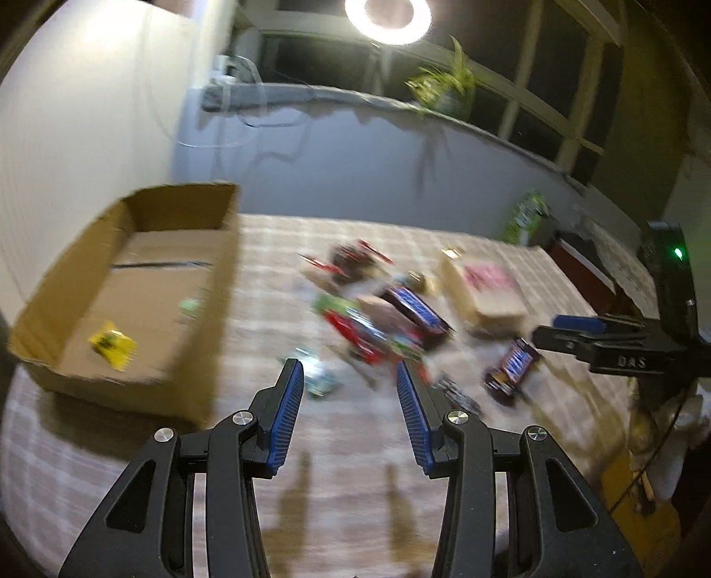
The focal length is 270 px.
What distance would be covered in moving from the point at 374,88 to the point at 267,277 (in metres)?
1.403

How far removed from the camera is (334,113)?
612 millimetres

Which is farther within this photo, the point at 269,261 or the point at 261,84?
the point at 261,84

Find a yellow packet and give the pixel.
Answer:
(111, 351)

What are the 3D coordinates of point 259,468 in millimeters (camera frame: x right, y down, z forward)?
(-23, 44, 57)

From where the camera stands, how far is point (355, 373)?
0.668 feet

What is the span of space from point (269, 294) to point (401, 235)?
8.81 inches

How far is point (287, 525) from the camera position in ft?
0.364

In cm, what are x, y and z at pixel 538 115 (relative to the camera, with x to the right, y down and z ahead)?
(130.2, -124.4, 124.0)

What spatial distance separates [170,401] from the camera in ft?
0.376

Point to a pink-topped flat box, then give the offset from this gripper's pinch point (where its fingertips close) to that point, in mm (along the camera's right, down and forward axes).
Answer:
(484, 289), offset (145, -42, 142)

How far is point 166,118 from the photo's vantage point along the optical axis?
417 millimetres

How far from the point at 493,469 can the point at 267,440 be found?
60 millimetres

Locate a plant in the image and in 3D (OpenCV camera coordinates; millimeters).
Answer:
(445, 84), at (273, -606, 580)

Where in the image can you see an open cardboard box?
(221, 275)

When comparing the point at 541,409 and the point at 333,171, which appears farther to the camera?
the point at 333,171

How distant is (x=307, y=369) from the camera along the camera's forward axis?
0.192 metres

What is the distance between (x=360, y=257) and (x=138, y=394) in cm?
23.0

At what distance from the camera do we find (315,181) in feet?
2.421

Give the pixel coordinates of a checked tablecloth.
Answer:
[346, 445]

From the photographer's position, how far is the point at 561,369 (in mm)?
239

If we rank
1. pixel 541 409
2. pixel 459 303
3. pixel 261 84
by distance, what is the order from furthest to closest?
pixel 261 84 > pixel 459 303 > pixel 541 409
